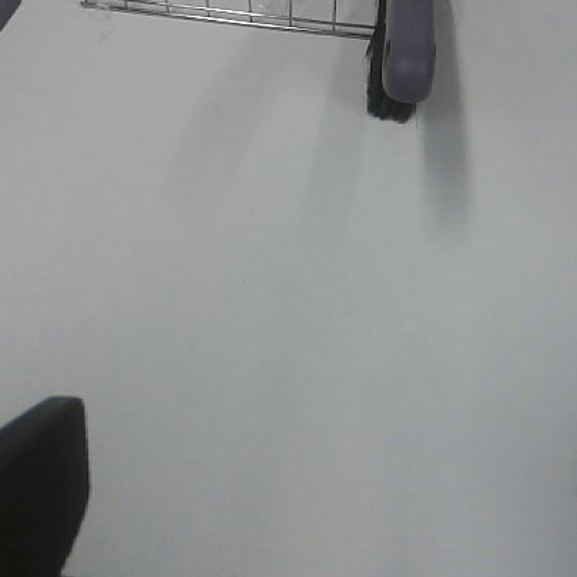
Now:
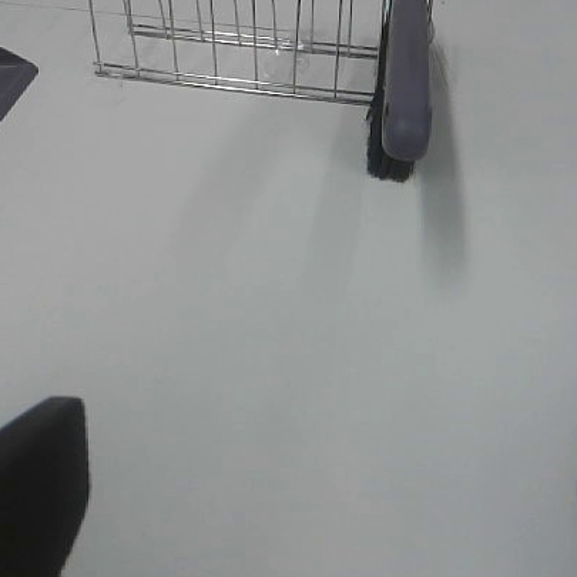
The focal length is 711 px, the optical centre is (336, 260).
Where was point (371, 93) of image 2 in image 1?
[371, 26]
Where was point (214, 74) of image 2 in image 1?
[206, 5]
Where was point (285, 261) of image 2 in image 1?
[281, 208]
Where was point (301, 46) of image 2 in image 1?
out of view
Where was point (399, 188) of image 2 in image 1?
[400, 130]
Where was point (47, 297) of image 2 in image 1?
[35, 245]
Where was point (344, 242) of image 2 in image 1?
[342, 188]
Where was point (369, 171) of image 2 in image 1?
[369, 111]
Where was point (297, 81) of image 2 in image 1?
[293, 13]
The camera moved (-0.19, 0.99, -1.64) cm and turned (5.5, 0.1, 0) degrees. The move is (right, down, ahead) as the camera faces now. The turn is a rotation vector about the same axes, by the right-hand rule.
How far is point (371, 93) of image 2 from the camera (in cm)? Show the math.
In image 1: (371, 26)
Lens distortion: small
With the camera's turn undone = (371, 26) rotated by (-5.5, -0.1, 0) degrees = (369, 100)
Disparity in y = 100 - 93 = 7 px, too small to triangulate
Depth ≈ 65.2 cm
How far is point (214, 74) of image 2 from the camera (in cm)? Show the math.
In image 1: (206, 5)
Lens distortion: small
With the camera's turn undone = (206, 5) rotated by (-5.5, -0.1, 0) degrees = (208, 80)
Disparity in x = 208 - 214 = -6 px, too small to triangulate
Depth ≈ 66.5 cm
